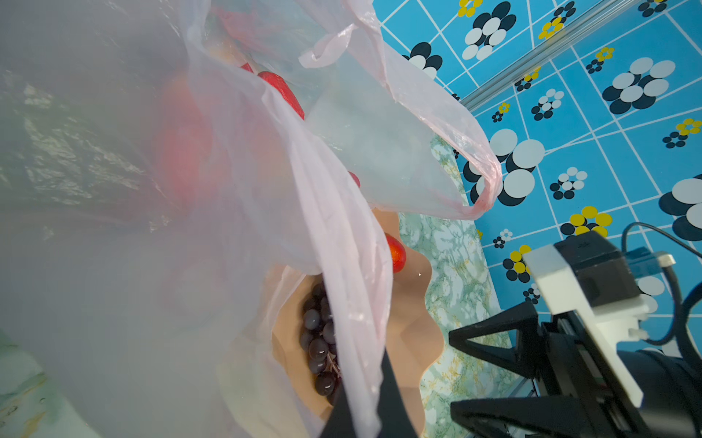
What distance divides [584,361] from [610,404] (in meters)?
0.02

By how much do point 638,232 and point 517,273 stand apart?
0.26 meters

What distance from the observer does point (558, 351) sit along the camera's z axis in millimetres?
174

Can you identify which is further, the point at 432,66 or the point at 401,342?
the point at 432,66

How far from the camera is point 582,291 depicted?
0.14 metres

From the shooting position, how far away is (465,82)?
708 mm

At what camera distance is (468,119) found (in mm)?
131

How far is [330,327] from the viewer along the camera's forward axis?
25.0 centimetres

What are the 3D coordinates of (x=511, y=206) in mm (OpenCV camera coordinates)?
(460, -34, 676)

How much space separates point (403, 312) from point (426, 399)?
135mm

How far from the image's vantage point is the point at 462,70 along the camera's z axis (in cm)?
66.5

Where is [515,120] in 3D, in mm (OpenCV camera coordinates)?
(484, -270, 677)

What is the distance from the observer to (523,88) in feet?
2.19

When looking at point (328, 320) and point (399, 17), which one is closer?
point (328, 320)

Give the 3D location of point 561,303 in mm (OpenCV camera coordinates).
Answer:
(129, 48, 145)

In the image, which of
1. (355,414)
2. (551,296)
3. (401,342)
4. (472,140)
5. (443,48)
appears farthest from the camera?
(443,48)

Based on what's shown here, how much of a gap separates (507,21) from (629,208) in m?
0.49

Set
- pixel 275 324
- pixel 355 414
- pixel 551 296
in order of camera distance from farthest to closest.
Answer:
pixel 275 324 > pixel 551 296 > pixel 355 414

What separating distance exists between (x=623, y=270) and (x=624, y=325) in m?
0.04

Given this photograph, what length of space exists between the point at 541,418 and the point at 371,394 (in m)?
0.15

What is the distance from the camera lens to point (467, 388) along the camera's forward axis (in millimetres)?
442

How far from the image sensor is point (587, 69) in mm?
561

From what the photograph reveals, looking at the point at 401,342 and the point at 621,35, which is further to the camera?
the point at 621,35
